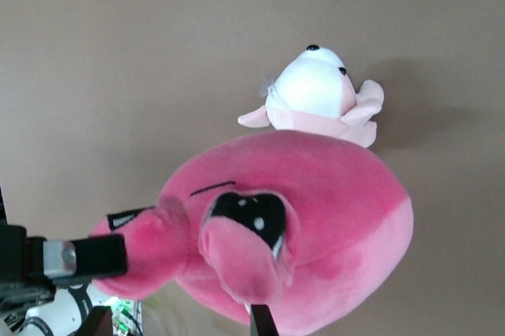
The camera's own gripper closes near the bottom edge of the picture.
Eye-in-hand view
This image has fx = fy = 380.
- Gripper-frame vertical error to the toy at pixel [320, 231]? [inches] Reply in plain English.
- The up/down move of the end effector in its own frame that lines it up with the toy at pixel [320, 231] is 1.1 inches up.
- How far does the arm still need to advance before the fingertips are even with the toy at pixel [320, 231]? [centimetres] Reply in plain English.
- Ignoring sideways offset, the toy at pixel [320, 231] is ahead of the fingertips along the approach axis by 5.2 centimetres.
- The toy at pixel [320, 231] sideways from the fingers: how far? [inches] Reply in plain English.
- The horizontal offset in the image from the tool tip to the toy at pixel [320, 231] is 3.0 inches to the right.
